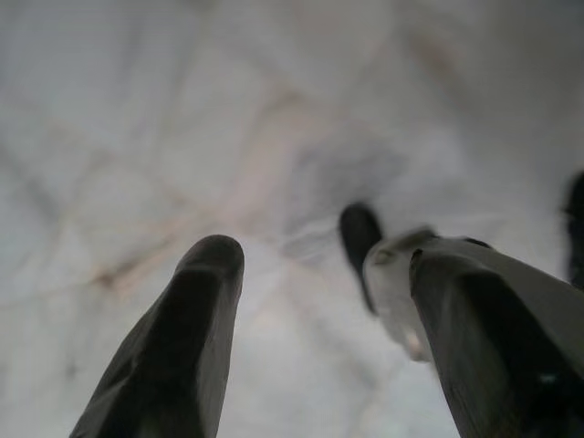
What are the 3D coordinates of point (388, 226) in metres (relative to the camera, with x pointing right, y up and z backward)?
(0.154, -0.014, -0.612)

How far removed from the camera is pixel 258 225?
0.632 meters

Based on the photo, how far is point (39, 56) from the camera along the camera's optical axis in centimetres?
84.8

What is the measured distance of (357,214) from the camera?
60.4 centimetres

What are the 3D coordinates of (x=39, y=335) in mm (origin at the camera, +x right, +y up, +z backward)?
(-542, -248, -777)

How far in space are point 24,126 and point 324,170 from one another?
2.406 ft

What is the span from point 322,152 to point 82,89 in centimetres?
61.0

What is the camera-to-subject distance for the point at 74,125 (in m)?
0.837

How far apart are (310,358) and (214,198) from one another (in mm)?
327

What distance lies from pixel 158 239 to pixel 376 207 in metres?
0.386

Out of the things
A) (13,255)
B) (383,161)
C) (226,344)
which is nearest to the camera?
(226,344)

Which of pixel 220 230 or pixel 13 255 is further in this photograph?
pixel 13 255

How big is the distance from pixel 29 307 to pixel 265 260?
0.537 meters

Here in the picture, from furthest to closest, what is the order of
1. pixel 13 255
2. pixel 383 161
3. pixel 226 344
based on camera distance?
pixel 13 255
pixel 383 161
pixel 226 344

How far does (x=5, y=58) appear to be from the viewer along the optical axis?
33.61 inches

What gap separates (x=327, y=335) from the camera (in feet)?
2.115

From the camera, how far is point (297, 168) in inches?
24.13

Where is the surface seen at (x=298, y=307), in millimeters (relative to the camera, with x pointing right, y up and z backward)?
(6, -156, -644)

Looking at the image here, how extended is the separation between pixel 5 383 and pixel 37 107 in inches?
24.72

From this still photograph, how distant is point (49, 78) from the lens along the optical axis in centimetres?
84.9

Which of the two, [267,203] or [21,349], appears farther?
[21,349]

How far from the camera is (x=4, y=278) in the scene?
775 millimetres

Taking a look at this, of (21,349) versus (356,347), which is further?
(21,349)
